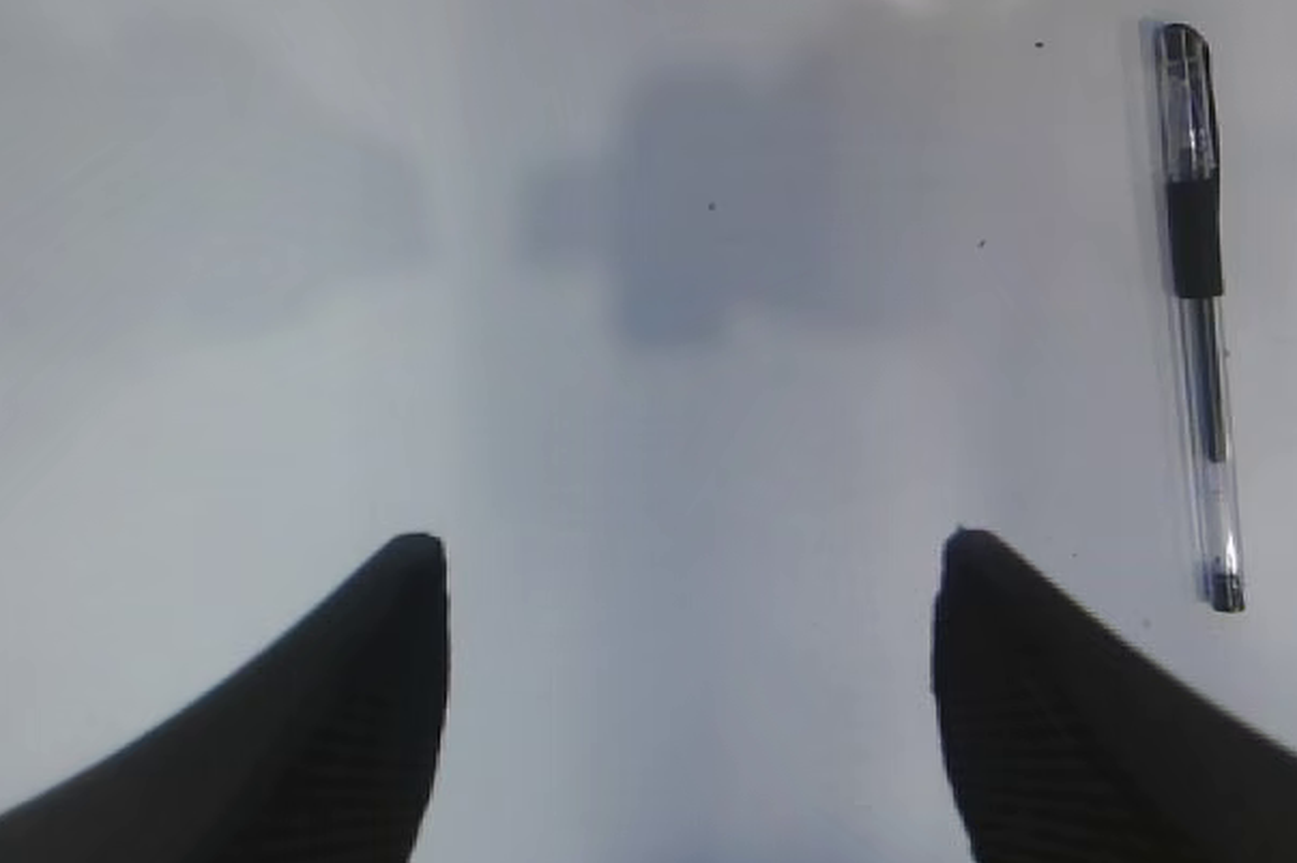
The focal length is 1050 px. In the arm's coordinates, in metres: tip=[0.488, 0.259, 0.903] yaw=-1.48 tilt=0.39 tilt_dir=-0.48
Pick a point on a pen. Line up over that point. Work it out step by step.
Pen: pixel (1182, 52)
Going straight down, the gripper lands at: (565, 441)
Gap right in the picture ≈ 0.153 m
Gap up in the picture ≈ 0.097 m
Picture right, in the arm's axes = (cos(yaw), sin(yaw)) = (cos(-1.48), sin(-1.48)) = (0.091, -0.996)
Picture up, in the arm's axes = (-sin(yaw), cos(yaw)) = (0.996, 0.091)
Move = gap right × picture right + gap up × picture up = 0.153 × (0.091, -0.996) + 0.097 × (0.996, 0.091) = (0.111, -0.144) m
Target = tip + move = (0.488, 0.259) + (0.111, -0.144) = (0.599, 0.115) m
Length of the move = √(0.111² + (-0.144)²) = 0.182 m
Lined up already (within 0.02 m)? 0.182 ≥ 0.02, so no
